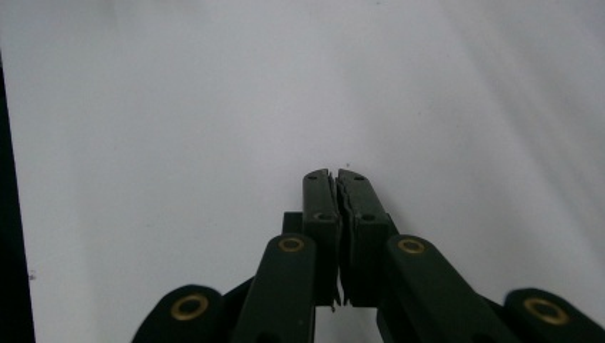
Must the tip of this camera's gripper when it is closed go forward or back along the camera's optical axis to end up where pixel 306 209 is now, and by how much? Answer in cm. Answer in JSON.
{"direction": "back", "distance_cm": 3.3}

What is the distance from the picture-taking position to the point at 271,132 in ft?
0.408

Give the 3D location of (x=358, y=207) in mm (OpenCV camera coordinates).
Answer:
(14, 9, 78)

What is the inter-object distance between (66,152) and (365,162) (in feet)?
0.422

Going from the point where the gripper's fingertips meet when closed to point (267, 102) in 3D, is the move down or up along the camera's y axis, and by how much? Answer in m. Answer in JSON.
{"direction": "up", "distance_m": 0.035}

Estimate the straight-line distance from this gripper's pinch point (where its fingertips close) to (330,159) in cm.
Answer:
1.3

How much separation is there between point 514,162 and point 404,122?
0.133 feet

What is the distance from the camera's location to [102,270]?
12.0 centimetres

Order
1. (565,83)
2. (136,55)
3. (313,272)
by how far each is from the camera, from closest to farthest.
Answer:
(313,272), (565,83), (136,55)

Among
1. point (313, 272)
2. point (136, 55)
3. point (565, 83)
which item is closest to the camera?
point (313, 272)

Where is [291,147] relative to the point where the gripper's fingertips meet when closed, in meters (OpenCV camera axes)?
(-0.013, -0.016, 0.009)

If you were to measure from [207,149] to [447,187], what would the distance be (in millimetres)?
93

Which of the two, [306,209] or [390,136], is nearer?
[306,209]

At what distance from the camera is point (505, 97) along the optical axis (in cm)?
11.6

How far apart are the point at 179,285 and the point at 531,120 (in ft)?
0.469

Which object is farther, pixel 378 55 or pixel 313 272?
pixel 378 55

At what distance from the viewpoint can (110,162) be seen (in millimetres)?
131

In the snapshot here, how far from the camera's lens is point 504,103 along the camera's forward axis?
0.115 metres

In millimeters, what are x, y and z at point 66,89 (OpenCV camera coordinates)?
(-109, -38, 143)

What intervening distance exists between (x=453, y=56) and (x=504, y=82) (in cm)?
2.1

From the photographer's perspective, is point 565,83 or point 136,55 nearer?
point 565,83

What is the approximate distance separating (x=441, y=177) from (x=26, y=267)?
168mm

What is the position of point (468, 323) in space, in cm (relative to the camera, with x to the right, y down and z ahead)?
(2.6, 2.4, 4.8)

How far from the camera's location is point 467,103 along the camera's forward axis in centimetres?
11.7

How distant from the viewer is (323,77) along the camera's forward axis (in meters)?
0.127

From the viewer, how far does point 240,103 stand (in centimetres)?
12.9

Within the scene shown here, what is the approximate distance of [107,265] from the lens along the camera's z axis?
12.0 cm
